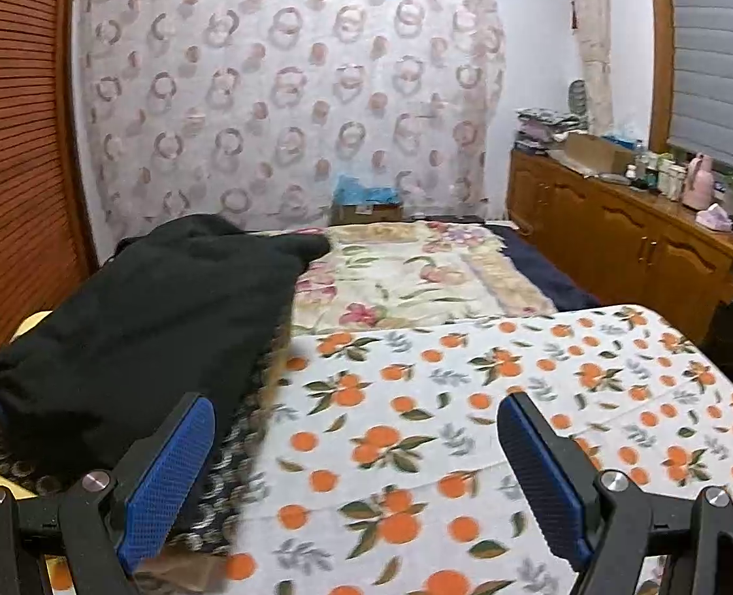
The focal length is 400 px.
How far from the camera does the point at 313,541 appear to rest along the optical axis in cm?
21.7

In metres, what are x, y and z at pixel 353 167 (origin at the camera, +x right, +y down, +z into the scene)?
(-0.064, -0.640, 1.938)

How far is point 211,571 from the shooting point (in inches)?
7.31

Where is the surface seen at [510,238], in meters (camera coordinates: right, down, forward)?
(0.500, -0.203, 1.344)

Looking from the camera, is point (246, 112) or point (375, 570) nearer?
point (375, 570)

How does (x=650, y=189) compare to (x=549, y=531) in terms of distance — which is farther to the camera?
(x=650, y=189)

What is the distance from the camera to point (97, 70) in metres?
1.439

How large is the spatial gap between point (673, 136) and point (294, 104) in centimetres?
182.7

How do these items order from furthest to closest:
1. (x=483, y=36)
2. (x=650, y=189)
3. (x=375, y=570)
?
(x=483, y=36), (x=650, y=189), (x=375, y=570)

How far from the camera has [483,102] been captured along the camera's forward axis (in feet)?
6.156

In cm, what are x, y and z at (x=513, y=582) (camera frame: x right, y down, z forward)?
(8.9, 17.0, 18.8)

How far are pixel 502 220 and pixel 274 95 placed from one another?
4.542 feet

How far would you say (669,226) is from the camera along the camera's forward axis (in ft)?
3.665

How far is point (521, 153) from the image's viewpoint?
1.982m

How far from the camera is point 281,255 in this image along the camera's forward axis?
309 mm

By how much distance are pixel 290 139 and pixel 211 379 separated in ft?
5.986

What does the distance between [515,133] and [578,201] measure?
640 mm

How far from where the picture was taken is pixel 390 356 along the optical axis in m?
0.381

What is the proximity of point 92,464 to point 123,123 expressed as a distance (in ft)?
6.634

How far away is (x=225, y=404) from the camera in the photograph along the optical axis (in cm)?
21.3

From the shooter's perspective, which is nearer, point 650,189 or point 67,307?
point 67,307

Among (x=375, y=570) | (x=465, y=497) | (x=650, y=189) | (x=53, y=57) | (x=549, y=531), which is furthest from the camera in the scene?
(x=650, y=189)

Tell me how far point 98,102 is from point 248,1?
880 millimetres
